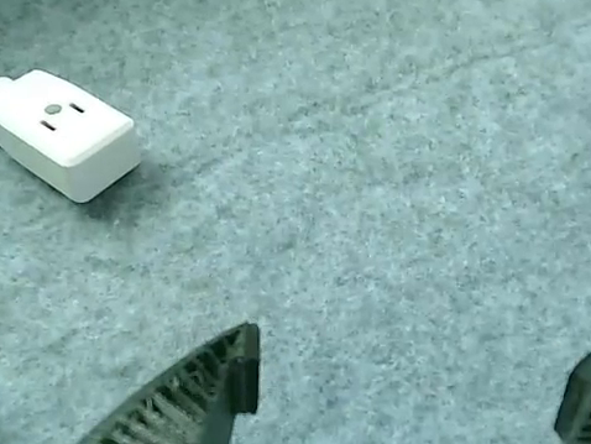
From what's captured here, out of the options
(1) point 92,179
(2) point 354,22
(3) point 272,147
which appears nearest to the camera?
(1) point 92,179

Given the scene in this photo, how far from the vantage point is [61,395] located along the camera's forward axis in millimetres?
166

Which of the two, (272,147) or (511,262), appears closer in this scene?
(511,262)

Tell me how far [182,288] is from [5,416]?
62 millimetres

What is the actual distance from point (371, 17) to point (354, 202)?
89 millimetres

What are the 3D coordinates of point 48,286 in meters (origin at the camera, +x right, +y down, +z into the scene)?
(-0.080, 0.021, 0.183)

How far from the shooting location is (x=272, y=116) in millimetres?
212

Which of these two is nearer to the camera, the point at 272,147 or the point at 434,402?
the point at 434,402

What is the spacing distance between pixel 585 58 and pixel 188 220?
0.165m

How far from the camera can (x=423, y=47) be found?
0.226 metres

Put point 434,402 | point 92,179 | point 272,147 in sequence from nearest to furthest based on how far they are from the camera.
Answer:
point 434,402, point 92,179, point 272,147

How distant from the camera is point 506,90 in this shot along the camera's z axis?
214 millimetres

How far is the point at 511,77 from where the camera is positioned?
0.217 meters

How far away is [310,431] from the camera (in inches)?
6.26

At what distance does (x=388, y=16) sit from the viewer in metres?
0.235

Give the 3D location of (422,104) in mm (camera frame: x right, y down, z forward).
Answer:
(48, -44, 212)

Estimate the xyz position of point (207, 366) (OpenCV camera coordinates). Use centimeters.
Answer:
(-1.6, 2.7, 10.3)

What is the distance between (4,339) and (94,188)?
5.5 centimetres

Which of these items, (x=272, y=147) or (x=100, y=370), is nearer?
(x=100, y=370)

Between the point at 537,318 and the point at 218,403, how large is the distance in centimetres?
11.7

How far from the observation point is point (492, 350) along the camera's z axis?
6.61 inches

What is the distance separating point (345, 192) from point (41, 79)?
0.114 m

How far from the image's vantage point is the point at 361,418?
0.160 meters
